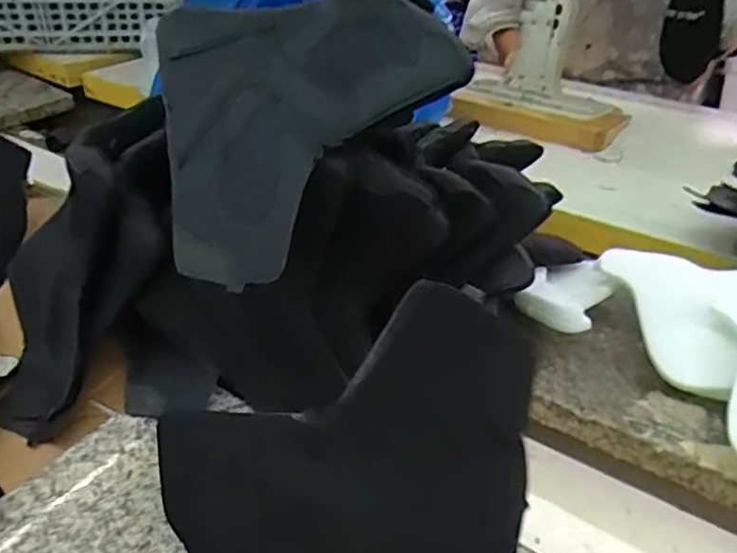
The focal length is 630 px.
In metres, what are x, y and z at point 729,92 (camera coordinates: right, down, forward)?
(0.639, -0.325, 1.163)

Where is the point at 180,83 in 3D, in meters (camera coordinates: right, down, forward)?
(-0.126, -0.129, 0.427)

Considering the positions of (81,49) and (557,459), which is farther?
(81,49)

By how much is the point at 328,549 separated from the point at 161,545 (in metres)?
0.139

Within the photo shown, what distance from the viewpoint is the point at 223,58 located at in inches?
16.94

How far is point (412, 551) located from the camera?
0.308 m

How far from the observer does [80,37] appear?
41.50 inches

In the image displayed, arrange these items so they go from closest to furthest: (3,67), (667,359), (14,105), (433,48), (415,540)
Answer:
1. (415,540)
2. (433,48)
3. (667,359)
4. (14,105)
5. (3,67)

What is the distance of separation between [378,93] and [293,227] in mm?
93

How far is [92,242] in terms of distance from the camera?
48.4cm

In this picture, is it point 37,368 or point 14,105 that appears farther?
point 14,105

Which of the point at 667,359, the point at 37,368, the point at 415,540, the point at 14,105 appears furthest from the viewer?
the point at 14,105

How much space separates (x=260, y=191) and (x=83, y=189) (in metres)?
0.178

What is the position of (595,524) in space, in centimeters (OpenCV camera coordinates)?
(15.9, 17.3, 44.3)

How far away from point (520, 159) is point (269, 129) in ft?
0.989

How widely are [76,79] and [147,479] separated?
854 millimetres

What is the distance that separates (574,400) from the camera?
473 millimetres

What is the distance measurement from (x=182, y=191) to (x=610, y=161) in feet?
1.966

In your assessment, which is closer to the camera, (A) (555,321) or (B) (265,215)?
(B) (265,215)

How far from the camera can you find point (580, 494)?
0.459m

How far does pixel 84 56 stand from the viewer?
1079 millimetres

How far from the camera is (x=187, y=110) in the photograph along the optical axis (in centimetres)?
41.9

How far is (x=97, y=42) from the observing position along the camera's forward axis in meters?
1.071
